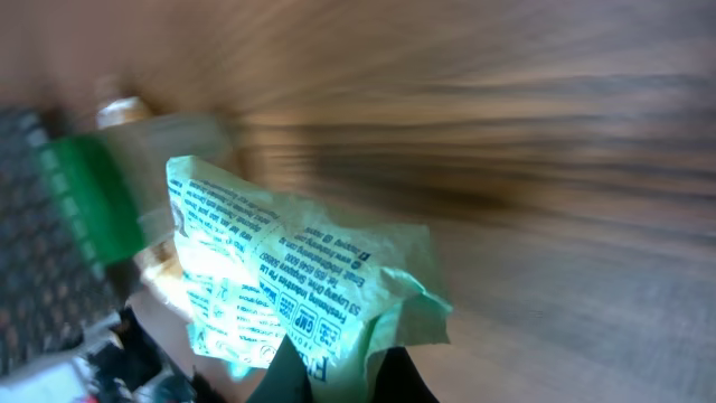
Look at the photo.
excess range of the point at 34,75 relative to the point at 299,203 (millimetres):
529
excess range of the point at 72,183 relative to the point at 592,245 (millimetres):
62
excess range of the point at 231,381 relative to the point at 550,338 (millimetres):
304
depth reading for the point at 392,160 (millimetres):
142
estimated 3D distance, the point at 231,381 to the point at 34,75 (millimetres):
628
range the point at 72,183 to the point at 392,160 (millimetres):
145
